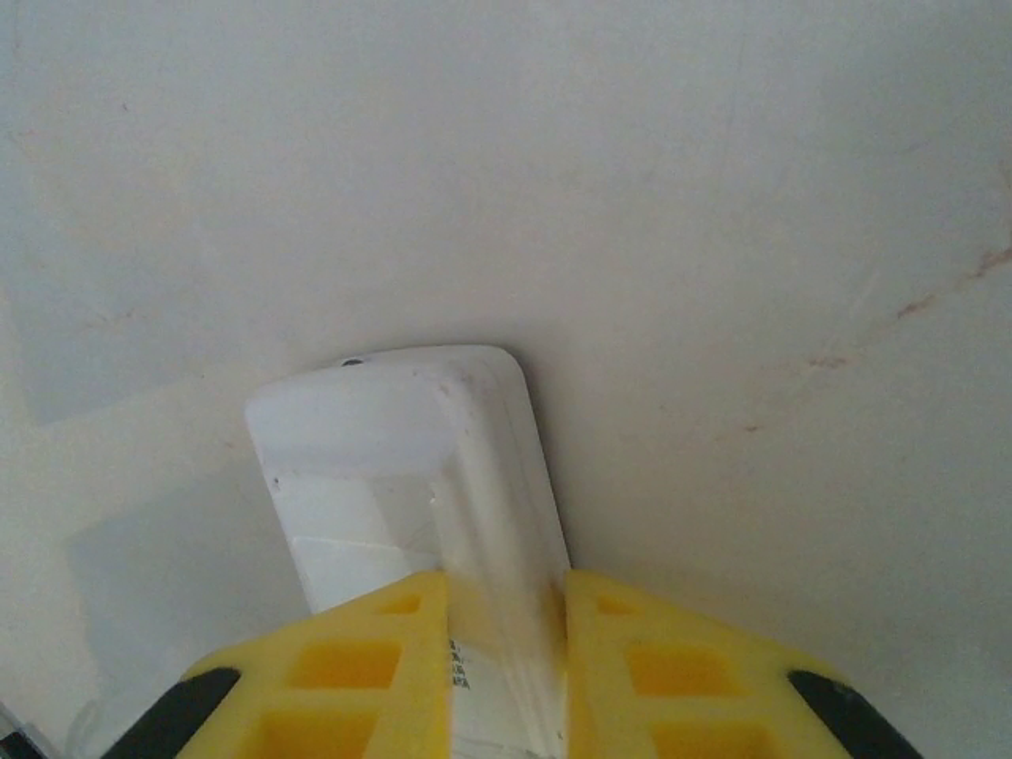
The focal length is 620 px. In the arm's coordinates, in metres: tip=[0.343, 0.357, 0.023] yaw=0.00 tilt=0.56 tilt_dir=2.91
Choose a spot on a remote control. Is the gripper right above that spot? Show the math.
Remote control: pixel (396, 457)
Where the gripper would land: (511, 601)
Offset right in the image ≈ -0.012 m
Offset up in the image ≈ 0.025 m
Image right, in the arm's axes = (cos(yaw), sin(yaw)) = (cos(0.00), sin(0.00)) = (1.000, 0.000)
Image up, in the arm's axes = (-sin(yaw), cos(yaw)) = (0.000, 1.000)
Move = offset right * image right + offset up * image up = -0.012 * (1.000, 0.000) + 0.025 * (0.000, 1.000) = (-0.012, 0.025) m
New position = tip + move = (0.343, 0.357) + (-0.012, 0.025) = (0.331, 0.382) m
Length of the move = sqrt((-0.012)^2 + 0.025^2) = 0.028 m
Lined up (within 0.02 m)? 0.028 >= 0.02, so no
